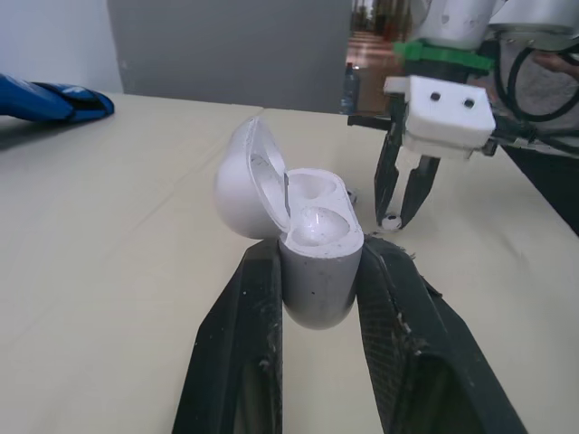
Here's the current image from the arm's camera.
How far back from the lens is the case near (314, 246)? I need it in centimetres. Around 8.3 centimetres
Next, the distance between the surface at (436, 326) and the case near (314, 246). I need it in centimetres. Around 3.2 centimetres
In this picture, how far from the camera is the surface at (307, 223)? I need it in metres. Around 0.090 metres
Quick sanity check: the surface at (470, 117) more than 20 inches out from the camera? No
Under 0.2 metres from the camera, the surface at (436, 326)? Yes
